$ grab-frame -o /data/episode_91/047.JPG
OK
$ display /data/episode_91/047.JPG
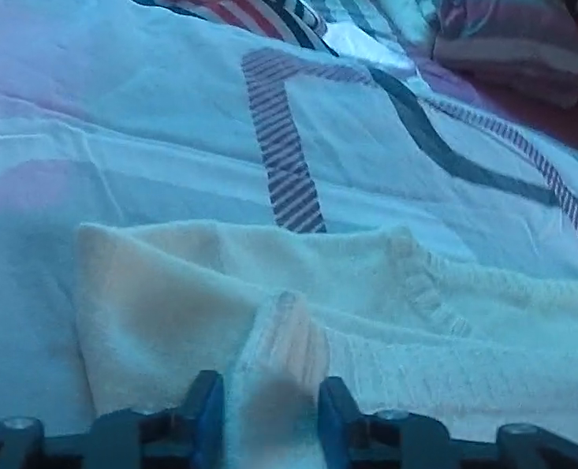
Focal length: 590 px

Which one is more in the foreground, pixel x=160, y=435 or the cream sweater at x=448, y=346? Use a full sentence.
Comparing pixel x=160, y=435 and the cream sweater at x=448, y=346, the smaller distance from the camera belongs to pixel x=160, y=435.
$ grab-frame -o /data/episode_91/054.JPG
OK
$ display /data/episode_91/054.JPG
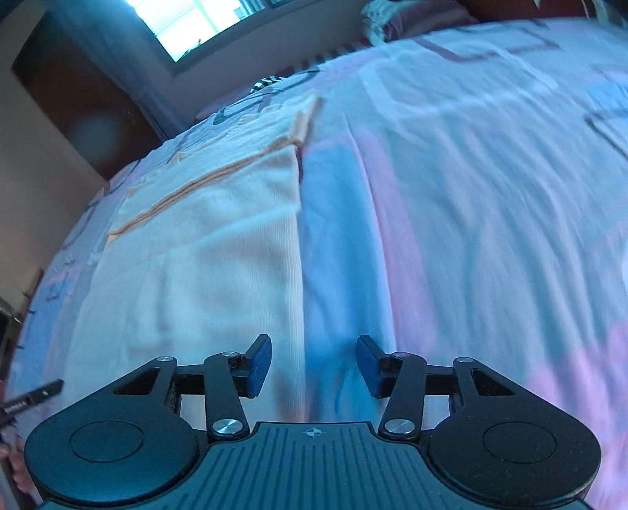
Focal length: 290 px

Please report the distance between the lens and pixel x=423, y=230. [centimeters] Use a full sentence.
The camera is separated from pixel x=423, y=230 by 18.7 centimetres.
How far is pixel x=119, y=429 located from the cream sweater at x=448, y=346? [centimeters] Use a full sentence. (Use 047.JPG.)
The real-world distance between pixel x=119, y=429 and the cream sweater at x=448, y=346 is approximately 15.9 centimetres.
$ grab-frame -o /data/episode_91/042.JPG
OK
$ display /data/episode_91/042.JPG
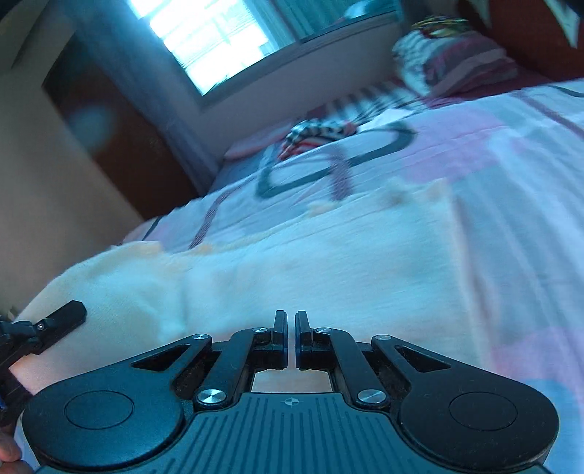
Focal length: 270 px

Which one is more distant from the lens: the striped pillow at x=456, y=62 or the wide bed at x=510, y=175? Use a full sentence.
Between the striped pillow at x=456, y=62 and the wide bed at x=510, y=175, the object deeper in the scene is the striped pillow.
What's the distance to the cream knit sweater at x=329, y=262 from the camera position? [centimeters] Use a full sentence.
The cream knit sweater at x=329, y=262 lies at roughly 23.3 centimetres from the camera.
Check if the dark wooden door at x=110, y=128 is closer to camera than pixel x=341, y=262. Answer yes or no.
no
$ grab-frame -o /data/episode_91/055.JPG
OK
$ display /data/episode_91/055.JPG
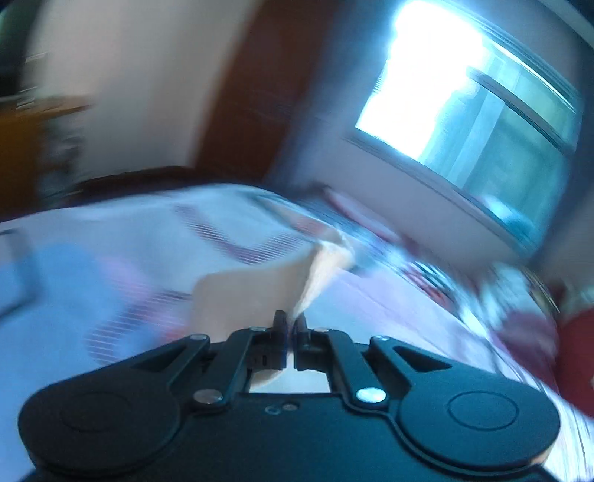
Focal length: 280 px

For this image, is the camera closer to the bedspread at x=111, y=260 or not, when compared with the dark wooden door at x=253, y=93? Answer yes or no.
yes
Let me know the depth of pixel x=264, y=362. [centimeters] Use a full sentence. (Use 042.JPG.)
Pixel x=264, y=362 sits 9.1 centimetres from the camera.
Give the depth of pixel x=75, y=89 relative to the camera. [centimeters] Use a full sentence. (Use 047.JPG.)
Along the camera's viewing axis, pixel x=75, y=89 is 26.4 centimetres out.
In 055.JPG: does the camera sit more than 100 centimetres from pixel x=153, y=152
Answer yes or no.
yes
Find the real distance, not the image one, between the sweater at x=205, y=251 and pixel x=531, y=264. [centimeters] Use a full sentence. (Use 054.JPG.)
Going straight from the sweater at x=205, y=251 to pixel x=531, y=264 covers 27.0 centimetres.
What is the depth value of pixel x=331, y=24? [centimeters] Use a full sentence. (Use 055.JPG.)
The distance between the camera and pixel x=331, y=24 comes out to 147.7 centimetres.
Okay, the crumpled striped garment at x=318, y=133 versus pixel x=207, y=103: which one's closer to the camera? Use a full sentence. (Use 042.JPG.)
Of the crumpled striped garment at x=318, y=133 and pixel x=207, y=103, the lower depth value goes to the crumpled striped garment at x=318, y=133.
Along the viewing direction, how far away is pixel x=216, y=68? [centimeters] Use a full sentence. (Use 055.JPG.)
In camera coordinates, pixel x=216, y=68 has a depth of 196.0 centimetres.
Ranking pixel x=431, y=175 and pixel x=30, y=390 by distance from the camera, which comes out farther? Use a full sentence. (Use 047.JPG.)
From the camera's viewpoint, the farther of pixel x=431, y=175 and pixel x=30, y=390 is pixel x=431, y=175.
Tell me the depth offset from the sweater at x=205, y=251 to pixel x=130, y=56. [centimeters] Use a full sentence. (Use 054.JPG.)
The camera's distance to pixel x=130, y=56 is greater than its distance to the sweater at x=205, y=251 by 112.0 centimetres.
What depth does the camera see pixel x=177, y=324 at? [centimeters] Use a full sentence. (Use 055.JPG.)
The camera depth at pixel x=177, y=324 is 21.2 centimetres.
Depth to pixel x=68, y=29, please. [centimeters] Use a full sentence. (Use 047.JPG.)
The camera is separated from pixel x=68, y=29 by 30.2 centimetres.
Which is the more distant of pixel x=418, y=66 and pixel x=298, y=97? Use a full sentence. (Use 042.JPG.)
Out of pixel x=418, y=66 and pixel x=298, y=97, the one further from the camera is pixel x=298, y=97.
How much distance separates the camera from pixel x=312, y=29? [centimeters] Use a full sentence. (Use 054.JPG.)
By my estimate, pixel x=312, y=29 is 149.1 centimetres from the camera.
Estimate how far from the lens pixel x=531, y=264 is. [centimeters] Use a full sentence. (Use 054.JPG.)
Pixel x=531, y=264 has a depth from the camera of 14.1 centimetres.
